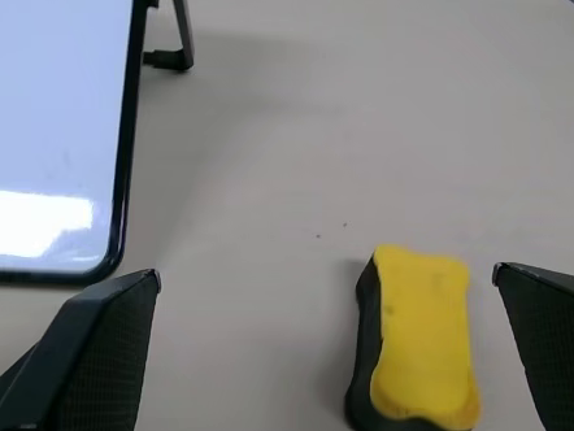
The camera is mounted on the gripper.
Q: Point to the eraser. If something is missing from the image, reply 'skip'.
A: (414, 343)
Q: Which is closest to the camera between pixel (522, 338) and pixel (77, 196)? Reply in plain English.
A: pixel (522, 338)
